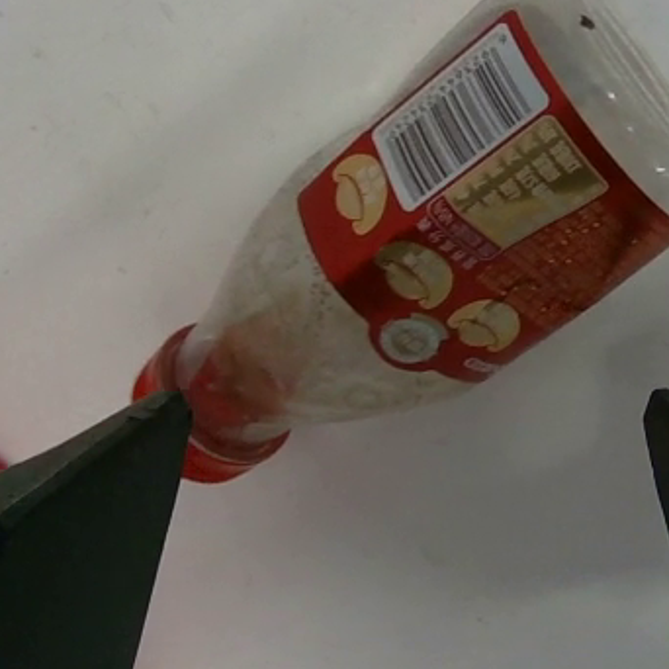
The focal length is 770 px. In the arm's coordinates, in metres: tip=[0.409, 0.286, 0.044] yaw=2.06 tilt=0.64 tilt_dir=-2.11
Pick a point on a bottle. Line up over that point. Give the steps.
Bottle: at (535, 163)
Spot straight below the gripper: (428, 390)
Offset right in the image ≈ 0.022 m
Offset up in the image ≈ 0.047 m
Image right, in the arm's axes = (cos(yaw), sin(yaw)) = (cos(2.06), sin(2.06)) = (-0.470, 0.883)
Image up, in the arm's axes = (-sin(yaw), cos(yaw)) = (-0.883, -0.470)
Move = offset right × image right + offset up × image up = 0.022 × (-0.470, 0.883) + 0.047 × (-0.883, -0.470) = (-0.052, -0.003) m
Goal = tip + move = (0.409, 0.286) + (-0.052, -0.003) = (0.357, 0.283) m
Length of the move = √((-0.052)² + (-0.003)²) = 0.052 m
Lined up to begin with (within 0.02 m)? 0.052 ≥ 0.02, so no
